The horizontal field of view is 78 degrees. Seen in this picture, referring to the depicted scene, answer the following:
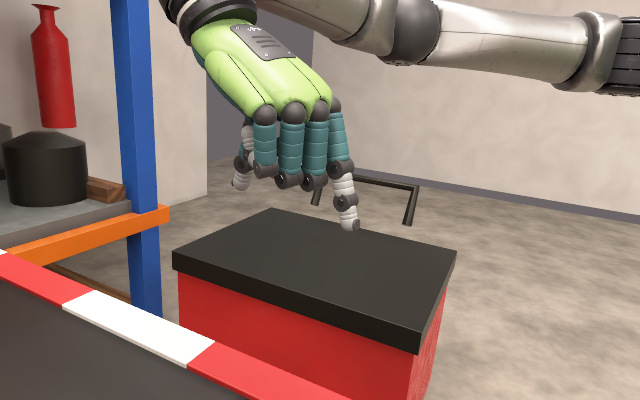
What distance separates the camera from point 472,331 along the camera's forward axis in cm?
205.0

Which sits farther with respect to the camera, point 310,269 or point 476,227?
point 476,227

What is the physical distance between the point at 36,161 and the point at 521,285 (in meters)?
2.684

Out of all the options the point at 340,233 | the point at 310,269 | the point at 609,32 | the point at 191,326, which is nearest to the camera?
the point at 609,32

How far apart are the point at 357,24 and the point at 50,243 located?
126.5cm

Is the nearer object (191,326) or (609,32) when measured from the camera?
(609,32)

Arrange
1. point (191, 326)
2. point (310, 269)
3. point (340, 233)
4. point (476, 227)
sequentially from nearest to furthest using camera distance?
point (310, 269)
point (191, 326)
point (340, 233)
point (476, 227)

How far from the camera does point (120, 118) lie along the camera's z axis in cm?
149.4

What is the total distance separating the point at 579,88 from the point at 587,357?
1.860m

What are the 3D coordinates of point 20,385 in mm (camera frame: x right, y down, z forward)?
(-310, 192, 412)

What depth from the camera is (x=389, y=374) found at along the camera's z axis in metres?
0.916

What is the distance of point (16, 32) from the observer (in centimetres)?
227.3

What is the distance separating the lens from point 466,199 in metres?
4.572

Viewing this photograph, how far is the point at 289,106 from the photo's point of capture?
25.6 cm

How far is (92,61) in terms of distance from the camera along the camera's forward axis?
2.698 metres

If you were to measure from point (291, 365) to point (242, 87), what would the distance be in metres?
0.942

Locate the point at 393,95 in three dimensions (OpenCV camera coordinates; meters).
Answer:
(0.994, -1.414, 5.382)

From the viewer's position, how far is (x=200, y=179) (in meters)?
3.871

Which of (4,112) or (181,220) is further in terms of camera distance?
(181,220)

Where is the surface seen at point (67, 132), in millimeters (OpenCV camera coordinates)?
(-1674, -448, 2638)

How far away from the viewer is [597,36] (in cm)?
53.3

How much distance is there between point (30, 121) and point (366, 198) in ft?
9.779

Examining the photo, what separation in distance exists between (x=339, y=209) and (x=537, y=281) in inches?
111.09
